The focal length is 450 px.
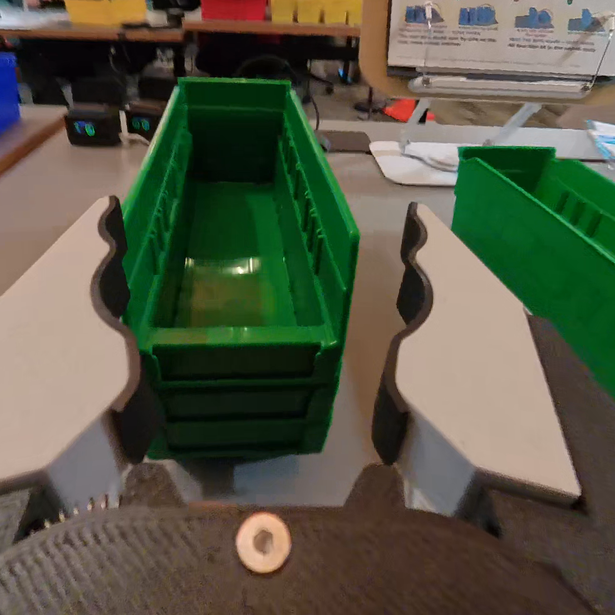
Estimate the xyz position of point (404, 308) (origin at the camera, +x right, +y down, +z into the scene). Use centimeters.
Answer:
(2.3, -0.2, 11.6)

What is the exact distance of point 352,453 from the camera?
297mm

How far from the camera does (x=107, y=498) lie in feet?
0.241

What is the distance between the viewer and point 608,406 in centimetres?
7.8

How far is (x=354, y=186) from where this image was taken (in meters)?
0.599

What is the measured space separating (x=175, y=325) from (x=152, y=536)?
238 millimetres

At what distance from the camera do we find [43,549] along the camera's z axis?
0.171ft

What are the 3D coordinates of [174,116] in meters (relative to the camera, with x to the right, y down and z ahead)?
(-0.107, -0.153, 0.326)

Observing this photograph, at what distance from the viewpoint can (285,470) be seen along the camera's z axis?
11.18 inches

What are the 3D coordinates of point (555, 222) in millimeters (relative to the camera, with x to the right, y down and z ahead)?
(175, -65, 331)

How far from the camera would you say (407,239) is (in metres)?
0.127

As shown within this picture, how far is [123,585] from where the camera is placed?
1.99 inches

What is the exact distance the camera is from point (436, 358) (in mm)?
82
